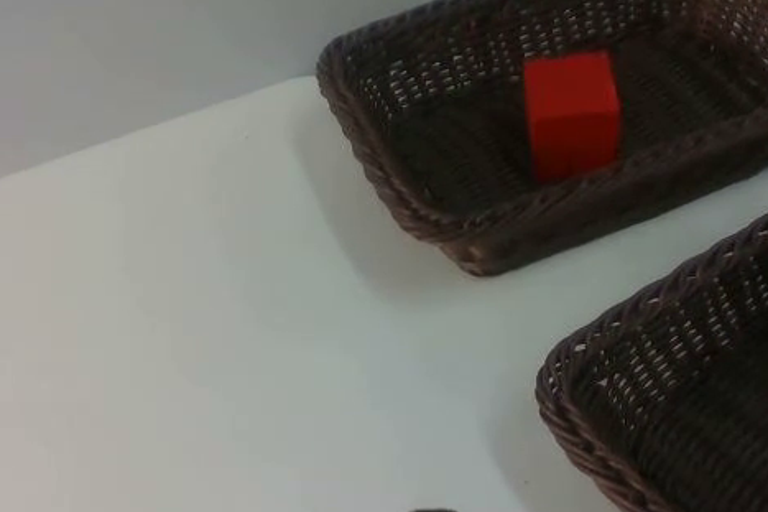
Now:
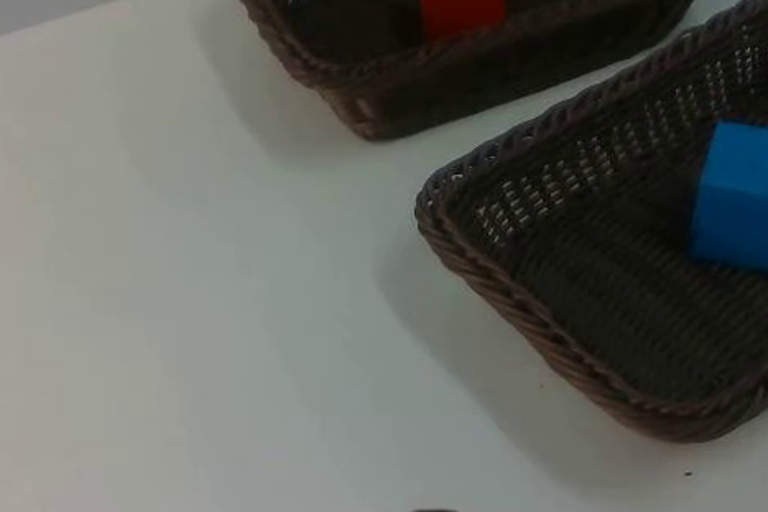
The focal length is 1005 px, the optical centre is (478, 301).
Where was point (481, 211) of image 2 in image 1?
[603, 383]
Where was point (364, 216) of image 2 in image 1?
[472, 366]
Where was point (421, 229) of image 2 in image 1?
[543, 415]
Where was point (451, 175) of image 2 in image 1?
[574, 346]
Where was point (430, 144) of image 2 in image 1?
[539, 279]
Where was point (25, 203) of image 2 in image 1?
[124, 345]
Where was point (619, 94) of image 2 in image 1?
[752, 250]
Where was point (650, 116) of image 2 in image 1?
out of view
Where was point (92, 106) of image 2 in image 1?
[190, 230]
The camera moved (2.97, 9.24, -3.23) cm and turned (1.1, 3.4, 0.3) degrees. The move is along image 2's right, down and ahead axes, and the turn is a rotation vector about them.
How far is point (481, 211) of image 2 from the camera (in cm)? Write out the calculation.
In image 1: (603, 383)
Lens distortion: small
With the camera's turn undone = (603, 383) rotated by (-1.1, -3.4, -0.3) degrees = (543, 401)
Disparity in y = 401 - 211 = 190 px
Pixels from centre = 401 - 301 = 100 px
Depth = (focal length * move down - pixels from centre * move ahead) / disparity = (1005 * 9.24 - 100 * (-3.23)) / 190 = (9286.2 - (-323)) / 190 = 9609.2 / 190 = 50.6 cm
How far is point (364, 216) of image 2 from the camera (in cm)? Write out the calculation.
In image 1: (472, 366)
Lens distortion: small
With the camera's turn undone = (472, 366) rotated by (-1.1, -3.4, -0.3) degrees = (413, 386)
Disparity in y = 386 - 216 = 170 px
Pixels from centre = 386 - 301 = 85 px
Depth = (focal length * move down - pixels from centre * move ahead) / disparity = (1005 * 9.24 - 85 * (-3.23)) / 170 = (9286.2 - (-274.55)) / 170 = 9560.75 / 170 = 56.2 cm
